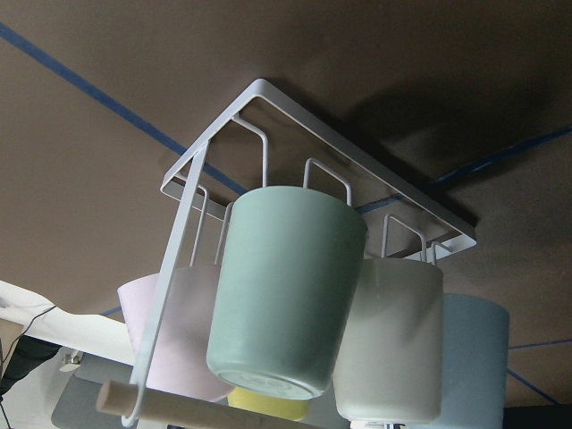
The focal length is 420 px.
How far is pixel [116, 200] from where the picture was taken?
approx. 364 mm

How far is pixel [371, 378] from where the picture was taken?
approx. 219 mm

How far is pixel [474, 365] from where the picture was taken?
approx. 255 mm

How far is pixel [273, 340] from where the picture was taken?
approx. 168 mm

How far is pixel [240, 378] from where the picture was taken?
approx. 182 mm

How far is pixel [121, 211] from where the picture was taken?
approx. 377 mm

